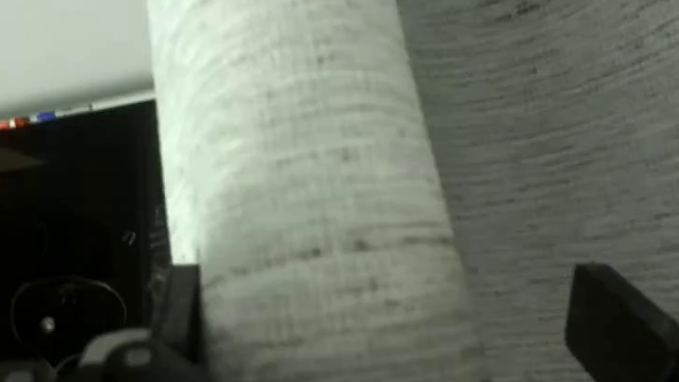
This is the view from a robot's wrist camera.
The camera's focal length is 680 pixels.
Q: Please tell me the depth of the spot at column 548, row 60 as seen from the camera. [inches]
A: 10 inches
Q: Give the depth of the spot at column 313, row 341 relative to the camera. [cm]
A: 14 centimeters
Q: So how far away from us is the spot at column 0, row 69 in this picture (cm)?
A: 153 centimeters
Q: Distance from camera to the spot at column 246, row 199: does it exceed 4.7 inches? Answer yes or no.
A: yes
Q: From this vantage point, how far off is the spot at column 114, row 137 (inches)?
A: 61 inches
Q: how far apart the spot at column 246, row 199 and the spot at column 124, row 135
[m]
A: 1.48 meters
